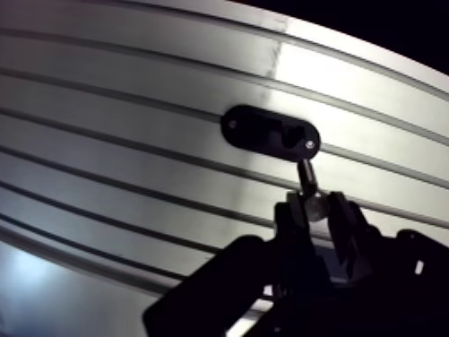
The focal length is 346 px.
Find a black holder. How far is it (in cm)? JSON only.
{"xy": [270, 133], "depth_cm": 34.5}
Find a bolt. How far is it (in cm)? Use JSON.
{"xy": [306, 184], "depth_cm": 19.2}
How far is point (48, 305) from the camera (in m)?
0.407
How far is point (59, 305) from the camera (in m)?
0.406
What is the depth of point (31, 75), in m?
0.338
